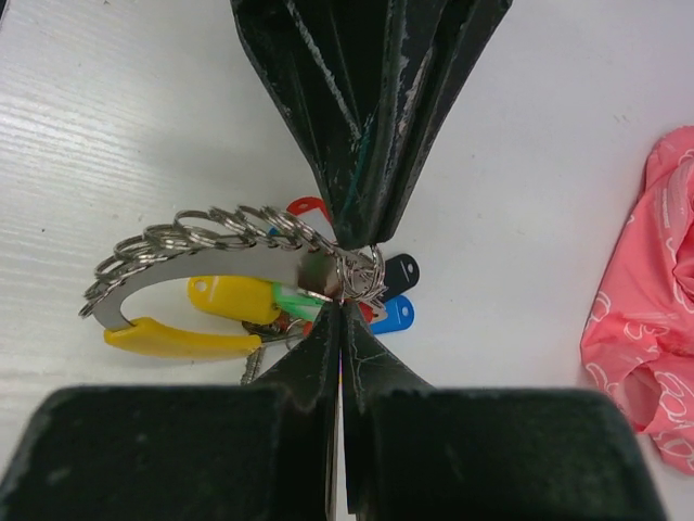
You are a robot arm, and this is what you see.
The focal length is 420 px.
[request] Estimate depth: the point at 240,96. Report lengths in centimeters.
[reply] Roughly 22.1 centimeters
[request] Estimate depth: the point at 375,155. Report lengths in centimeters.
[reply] Roughly 11.2 centimeters
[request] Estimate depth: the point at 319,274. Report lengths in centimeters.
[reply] Roughly 15.2 centimeters
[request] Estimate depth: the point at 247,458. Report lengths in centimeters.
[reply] Roughly 3.1 centimeters
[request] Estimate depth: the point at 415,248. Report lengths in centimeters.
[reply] Roughly 27.2 centimeters
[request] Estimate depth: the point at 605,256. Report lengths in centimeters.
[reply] Roughly 37.6 centimeters
